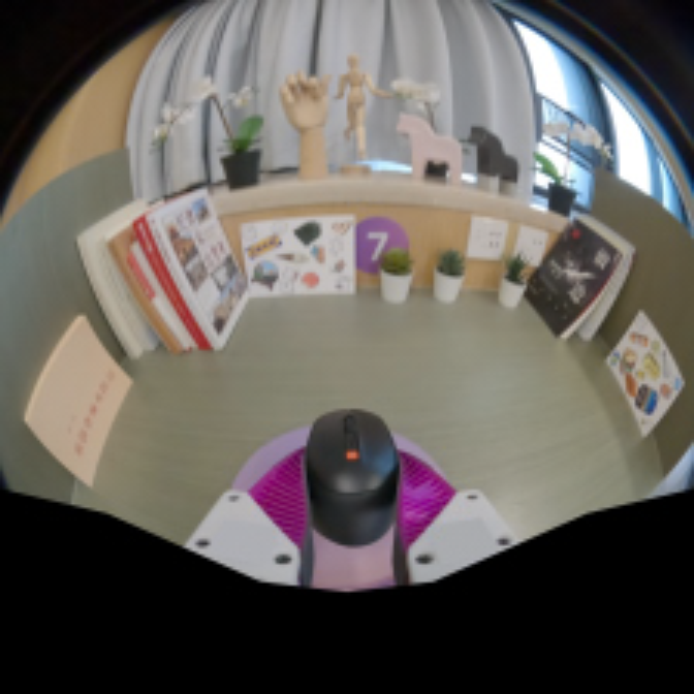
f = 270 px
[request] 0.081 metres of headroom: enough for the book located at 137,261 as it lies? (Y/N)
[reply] N
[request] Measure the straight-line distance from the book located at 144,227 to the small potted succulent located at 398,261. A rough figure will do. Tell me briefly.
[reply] Somewhere around 0.41 metres.
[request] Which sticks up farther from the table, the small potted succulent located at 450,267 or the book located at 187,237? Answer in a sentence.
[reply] The book is taller.
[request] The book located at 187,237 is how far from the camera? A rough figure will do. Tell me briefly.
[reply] Looks like 0.34 metres.
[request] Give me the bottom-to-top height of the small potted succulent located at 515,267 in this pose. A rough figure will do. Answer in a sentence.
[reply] It's 0.10 metres tall.
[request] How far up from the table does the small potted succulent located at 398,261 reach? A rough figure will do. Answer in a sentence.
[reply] I'd say 0.10 metres.
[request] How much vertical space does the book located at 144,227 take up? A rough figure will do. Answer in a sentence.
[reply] It's 0.23 metres tall.
